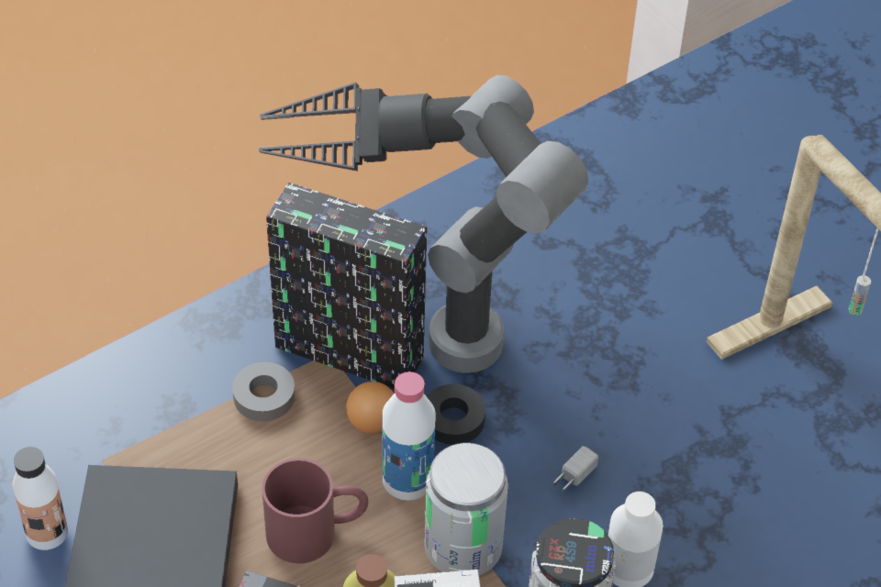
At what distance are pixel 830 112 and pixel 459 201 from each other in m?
0.51

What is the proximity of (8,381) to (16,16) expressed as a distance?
2.964 ft

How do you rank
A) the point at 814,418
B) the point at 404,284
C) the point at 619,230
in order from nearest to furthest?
the point at 404,284 → the point at 814,418 → the point at 619,230

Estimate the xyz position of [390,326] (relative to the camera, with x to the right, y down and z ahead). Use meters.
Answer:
(-0.054, 0.036, 2.035)

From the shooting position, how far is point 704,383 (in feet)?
6.99

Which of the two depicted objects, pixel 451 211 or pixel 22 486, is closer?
pixel 22 486

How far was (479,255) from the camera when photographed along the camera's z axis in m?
1.99

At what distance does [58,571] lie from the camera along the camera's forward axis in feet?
6.40

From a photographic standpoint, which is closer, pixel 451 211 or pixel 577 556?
pixel 577 556

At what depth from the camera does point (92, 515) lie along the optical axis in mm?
1964

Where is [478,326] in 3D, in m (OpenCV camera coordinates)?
(0.043, 0.037, 2.099)

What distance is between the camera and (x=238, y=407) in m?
2.09

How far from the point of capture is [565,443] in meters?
2.07

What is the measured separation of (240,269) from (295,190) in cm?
125.8

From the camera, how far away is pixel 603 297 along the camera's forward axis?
2212 mm

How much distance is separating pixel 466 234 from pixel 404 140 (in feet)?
0.52

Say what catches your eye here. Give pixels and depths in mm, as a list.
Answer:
- mug [300, 496]: 1993 mm

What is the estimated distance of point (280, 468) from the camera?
6.372 feet
